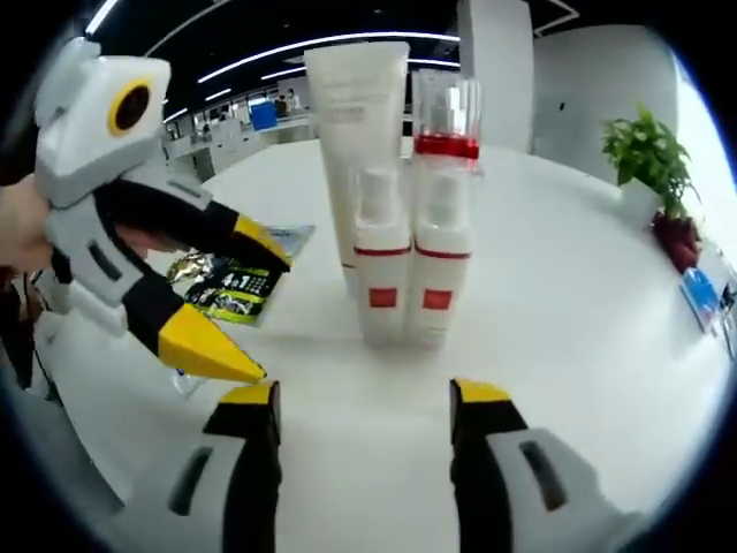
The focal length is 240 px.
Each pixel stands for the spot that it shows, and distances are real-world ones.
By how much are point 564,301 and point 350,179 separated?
0.226m

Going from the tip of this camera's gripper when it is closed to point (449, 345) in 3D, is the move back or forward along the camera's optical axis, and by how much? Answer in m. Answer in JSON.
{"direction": "forward", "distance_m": 0.032}

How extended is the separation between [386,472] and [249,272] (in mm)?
216

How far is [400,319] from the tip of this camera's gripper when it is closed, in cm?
3.2

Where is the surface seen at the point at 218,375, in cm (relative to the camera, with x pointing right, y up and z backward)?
(-5.9, -4.0, -7.8)

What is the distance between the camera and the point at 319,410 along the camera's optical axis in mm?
129

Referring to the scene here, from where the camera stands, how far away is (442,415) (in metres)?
0.122

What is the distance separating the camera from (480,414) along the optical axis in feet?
0.243

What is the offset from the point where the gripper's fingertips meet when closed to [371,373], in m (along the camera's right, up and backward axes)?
(-0.008, -0.009, -0.020)

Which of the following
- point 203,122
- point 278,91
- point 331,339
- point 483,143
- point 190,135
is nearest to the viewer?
point 331,339

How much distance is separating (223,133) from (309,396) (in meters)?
3.187

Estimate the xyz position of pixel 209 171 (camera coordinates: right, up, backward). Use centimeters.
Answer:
(-240.2, 159.3, -287.5)

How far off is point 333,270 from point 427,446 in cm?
17.2

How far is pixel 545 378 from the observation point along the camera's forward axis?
0.126m

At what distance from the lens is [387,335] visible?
0.151 metres

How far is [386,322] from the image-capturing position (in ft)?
0.458

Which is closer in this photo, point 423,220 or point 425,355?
point 423,220

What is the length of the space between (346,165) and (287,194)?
1.015ft

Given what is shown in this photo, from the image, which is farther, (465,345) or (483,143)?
(483,143)

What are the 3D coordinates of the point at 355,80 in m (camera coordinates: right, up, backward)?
(-0.006, 0.107, -0.101)

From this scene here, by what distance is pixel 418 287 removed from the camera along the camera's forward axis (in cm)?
12.2

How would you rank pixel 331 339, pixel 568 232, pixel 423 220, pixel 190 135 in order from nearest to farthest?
pixel 423 220
pixel 331 339
pixel 568 232
pixel 190 135

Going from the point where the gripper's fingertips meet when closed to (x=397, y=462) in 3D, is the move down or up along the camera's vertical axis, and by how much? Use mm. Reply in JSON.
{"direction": "down", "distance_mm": 47}

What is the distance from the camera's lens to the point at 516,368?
138 mm

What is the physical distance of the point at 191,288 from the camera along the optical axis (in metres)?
0.219

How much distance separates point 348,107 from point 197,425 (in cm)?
22.4

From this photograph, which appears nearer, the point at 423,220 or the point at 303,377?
the point at 423,220
